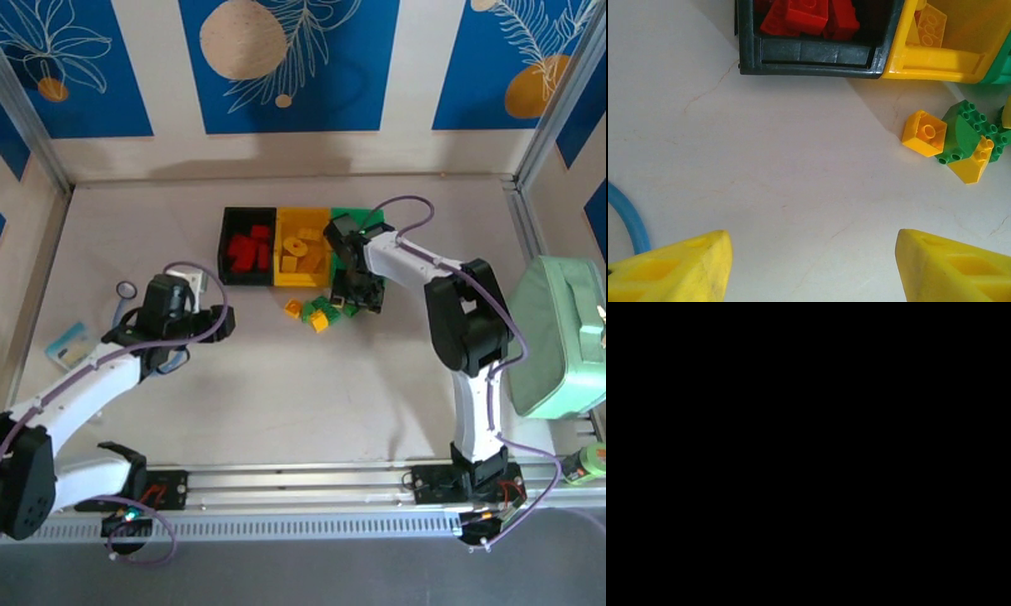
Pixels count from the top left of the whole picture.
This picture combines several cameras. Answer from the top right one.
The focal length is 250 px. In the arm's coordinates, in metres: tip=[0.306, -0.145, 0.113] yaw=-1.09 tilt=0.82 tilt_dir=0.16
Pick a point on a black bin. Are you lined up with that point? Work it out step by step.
Black bin: pixel (809, 56)
Spot straight below the gripper: (771, 238)
Gap right in the picture ≈ 0.017 m
Gap up in the picture ≈ 0.133 m
Picture right, in the arm's axes = (cos(yaw), sin(yaw)) = (cos(-1.09), sin(-1.09)) = (0.462, -0.887)
Picture up, in the arm's axes = (-sin(yaw), cos(yaw)) = (0.887, 0.462)
Move = gap right × picture right + gap up × picture up = 0.017 × (0.462, -0.887) + 0.133 × (0.887, 0.462) = (0.126, 0.046) m
Target = tip + move = (0.306, -0.145) + (0.126, 0.046) = (0.432, -0.099) m
Distance to move = √(0.126² + 0.046²) = 0.134 m
Lined up (within 0.02 m)? 0.134 ≥ 0.02, so no
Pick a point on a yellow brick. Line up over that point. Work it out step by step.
Yellow brick: pixel (974, 165)
Spot straight below the gripper: (771, 238)
Gap right in the picture ≈ 0.180 m
Gap up in the picture ≈ 0.060 m
Picture right, in the arm's axes = (cos(yaw), sin(yaw)) = (cos(-1.09), sin(-1.09)) = (0.462, -0.887)
Picture up, in the arm's axes = (-sin(yaw), cos(yaw)) = (0.887, 0.462)
Move = gap right × picture right + gap up × picture up = 0.180 × (0.462, -0.887) + 0.060 × (0.887, 0.462) = (0.136, -0.132) m
Target = tip + move = (0.306, -0.145) + (0.136, -0.132) = (0.442, -0.277) m
Distance to move = √(0.136² + (-0.132)²) = 0.190 m
Lined up already (within 0.02 m)? 0.190 ≥ 0.02, so no
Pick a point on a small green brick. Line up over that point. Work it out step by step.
Small green brick: pixel (962, 125)
Spot straight below the gripper: (771, 238)
Gap right in the picture ≈ 0.167 m
Gap up in the picture ≈ 0.095 m
Picture right, in the arm's axes = (cos(yaw), sin(yaw)) = (cos(-1.09), sin(-1.09)) = (0.462, -0.887)
Picture up, in the arm's axes = (-sin(yaw), cos(yaw)) = (0.887, 0.462)
Move = gap right × picture right + gap up × picture up = 0.167 × (0.462, -0.887) + 0.095 × (0.887, 0.462) = (0.161, -0.104) m
Target = tip + move = (0.306, -0.145) + (0.161, -0.104) = (0.467, -0.249) m
Distance to move = √(0.161² + (-0.104)²) = 0.192 m
Lined up already (within 0.02 m)? 0.192 ≥ 0.02, so no
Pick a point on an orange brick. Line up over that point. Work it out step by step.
Orange brick: pixel (924, 132)
Spot straight below the gripper: (771, 238)
Gap right in the picture ≈ 0.132 m
Gap up in the picture ≈ 0.089 m
Picture right, in the arm's axes = (cos(yaw), sin(yaw)) = (cos(-1.09), sin(-1.09)) = (0.462, -0.887)
Picture up, in the arm's axes = (-sin(yaw), cos(yaw)) = (0.887, 0.462)
Move = gap right × picture right + gap up × picture up = 0.132 × (0.462, -0.887) + 0.089 × (0.887, 0.462) = (0.140, -0.076) m
Target = tip + move = (0.306, -0.145) + (0.140, -0.076) = (0.446, -0.221) m
Distance to move = √(0.140² + (-0.076)²) = 0.159 m
Lined up already (within 0.02 m)? 0.159 ≥ 0.02, so no
